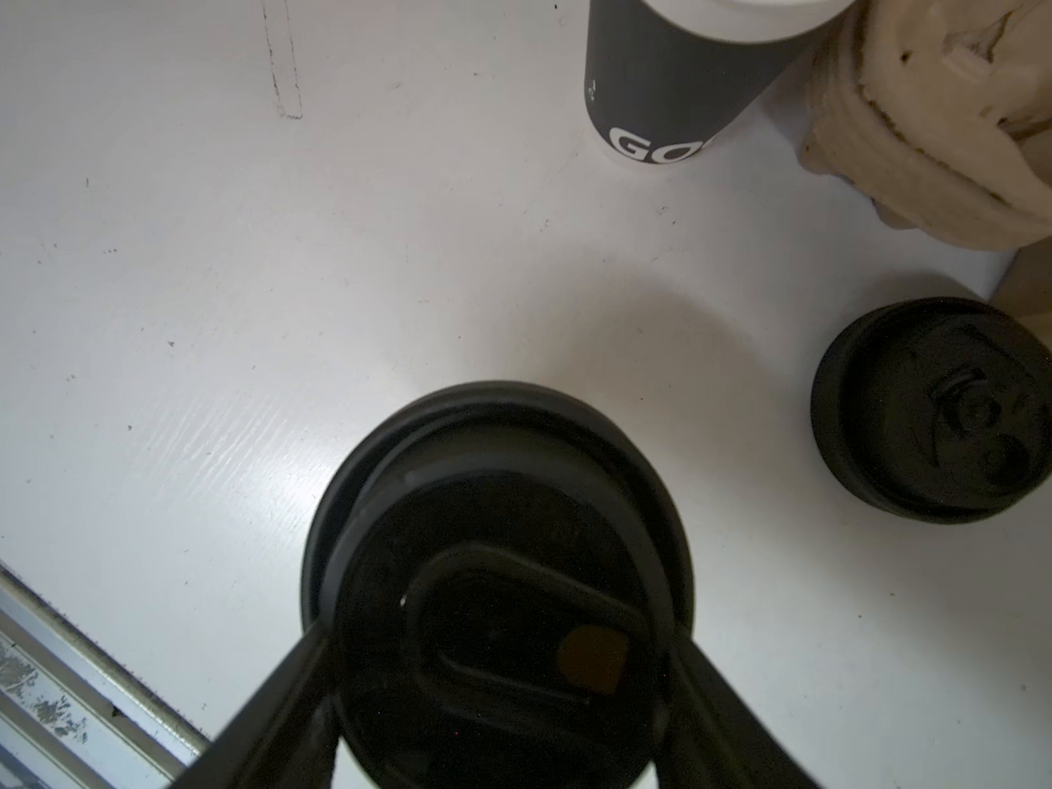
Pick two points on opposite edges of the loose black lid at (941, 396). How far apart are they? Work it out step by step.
Physical size ≈ 8.8 cm
Edge pixels: (941, 297), (941, 523)
Size in pixels = 523 − 297 = 226 px
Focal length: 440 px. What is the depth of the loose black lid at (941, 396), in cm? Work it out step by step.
Depth = focal length × physical size / size in pixels = 440 × 8.8 / 226 = 17.1 cm
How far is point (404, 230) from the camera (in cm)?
21.4
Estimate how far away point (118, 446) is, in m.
0.220
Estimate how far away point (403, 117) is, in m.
0.215
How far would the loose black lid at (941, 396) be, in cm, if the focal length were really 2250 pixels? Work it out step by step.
Depth = focal length × physical size / size in pixels = 2250 × 8.8 / 226 = 87.6 cm
